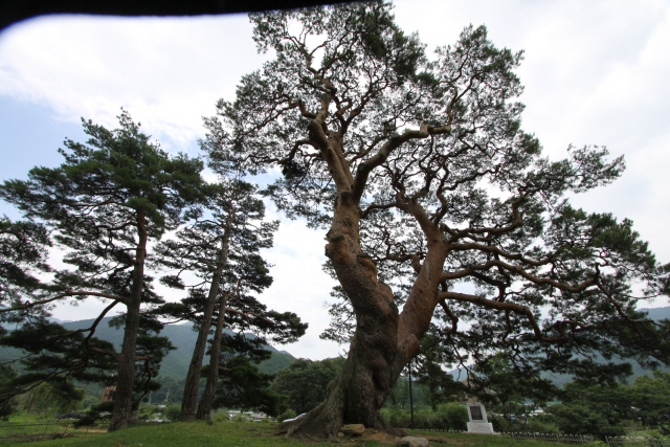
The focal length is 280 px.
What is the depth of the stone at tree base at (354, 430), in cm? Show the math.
Edges: (340, 430), (365, 429)
Actual size ≈ 35.7 cm
Size in pixels = √((365 - 340)² + (430 - 429)²) = 25 px
Distance from the camera = focal length × actual size / size in pixels = 280 × 35.7 / 25 = 399.8 cm
